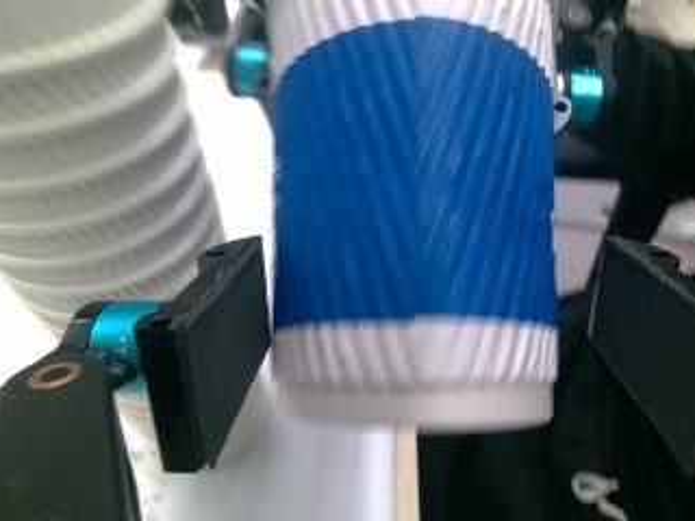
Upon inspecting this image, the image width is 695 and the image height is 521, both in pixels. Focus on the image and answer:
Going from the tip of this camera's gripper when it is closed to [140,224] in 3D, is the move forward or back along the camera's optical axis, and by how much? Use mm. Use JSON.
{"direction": "forward", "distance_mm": 39}

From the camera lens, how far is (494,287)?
0.09m

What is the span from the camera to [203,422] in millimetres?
75

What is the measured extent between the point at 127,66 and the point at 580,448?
0.39 meters

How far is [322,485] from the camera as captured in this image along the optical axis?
30.0 cm

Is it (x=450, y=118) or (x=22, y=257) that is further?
(x=22, y=257)

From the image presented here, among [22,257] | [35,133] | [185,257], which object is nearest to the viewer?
[35,133]

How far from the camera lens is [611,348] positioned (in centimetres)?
9.0

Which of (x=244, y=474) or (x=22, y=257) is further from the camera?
(x=244, y=474)

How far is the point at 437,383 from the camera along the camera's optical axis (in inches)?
3.49

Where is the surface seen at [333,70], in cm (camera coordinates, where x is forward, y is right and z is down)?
(9.8, -0.3, -3.9)

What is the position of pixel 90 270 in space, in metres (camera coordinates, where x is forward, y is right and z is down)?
(0.152, -0.079, 0.003)

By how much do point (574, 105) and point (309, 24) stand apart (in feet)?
0.27

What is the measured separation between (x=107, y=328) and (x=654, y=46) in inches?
14.38

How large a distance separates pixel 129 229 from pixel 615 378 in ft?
1.28

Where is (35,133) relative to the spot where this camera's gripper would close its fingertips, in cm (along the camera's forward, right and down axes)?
(0.6, -9.2, -3.1)

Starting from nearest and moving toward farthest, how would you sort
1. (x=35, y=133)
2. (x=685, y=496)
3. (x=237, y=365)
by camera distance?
1. (x=237, y=365)
2. (x=35, y=133)
3. (x=685, y=496)

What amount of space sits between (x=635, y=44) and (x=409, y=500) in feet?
1.09

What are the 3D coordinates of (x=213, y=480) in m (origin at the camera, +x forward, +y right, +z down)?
(0.301, -0.082, 0.138)

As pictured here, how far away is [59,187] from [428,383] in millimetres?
107

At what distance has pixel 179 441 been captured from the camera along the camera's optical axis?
0.242ft

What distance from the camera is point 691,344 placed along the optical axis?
0.220 feet

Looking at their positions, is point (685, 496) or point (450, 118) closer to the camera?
point (450, 118)

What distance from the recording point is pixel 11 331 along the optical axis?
0.37 m

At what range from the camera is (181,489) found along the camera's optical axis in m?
0.30

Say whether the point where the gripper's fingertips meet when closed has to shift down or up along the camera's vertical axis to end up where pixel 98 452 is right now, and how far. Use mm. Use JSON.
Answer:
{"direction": "down", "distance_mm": 19}

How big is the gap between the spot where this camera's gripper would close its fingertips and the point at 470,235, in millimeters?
21
